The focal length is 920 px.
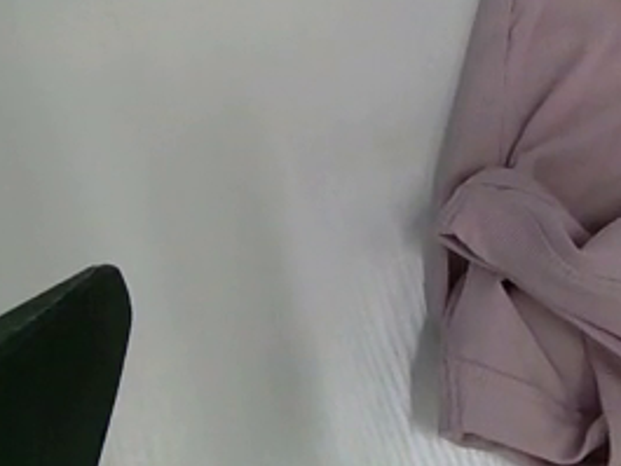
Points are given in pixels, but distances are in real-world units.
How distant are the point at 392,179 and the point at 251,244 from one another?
64mm

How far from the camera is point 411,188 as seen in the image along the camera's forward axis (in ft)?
1.25

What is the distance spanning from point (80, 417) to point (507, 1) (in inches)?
12.18

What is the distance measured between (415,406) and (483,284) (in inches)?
2.39

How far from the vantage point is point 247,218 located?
375mm

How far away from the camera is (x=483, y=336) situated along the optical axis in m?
0.34

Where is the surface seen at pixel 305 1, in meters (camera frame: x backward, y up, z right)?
(-0.388, 0.099, -0.001)

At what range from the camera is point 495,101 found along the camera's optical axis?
384mm

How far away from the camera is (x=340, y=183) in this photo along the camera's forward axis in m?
0.38

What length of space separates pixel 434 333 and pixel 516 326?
40mm

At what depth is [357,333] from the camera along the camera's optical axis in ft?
1.22

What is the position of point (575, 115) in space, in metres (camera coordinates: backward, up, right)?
(-0.386, 0.051, 0.115)

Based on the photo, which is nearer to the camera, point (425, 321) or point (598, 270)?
point (598, 270)

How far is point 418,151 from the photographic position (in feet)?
1.25

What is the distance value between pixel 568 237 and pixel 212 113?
153mm

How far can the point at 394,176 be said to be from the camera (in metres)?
0.38

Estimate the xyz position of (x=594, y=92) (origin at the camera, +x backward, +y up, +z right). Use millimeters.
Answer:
(-388, 62, 125)

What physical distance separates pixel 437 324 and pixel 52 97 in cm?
18.0

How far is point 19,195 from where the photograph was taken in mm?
372
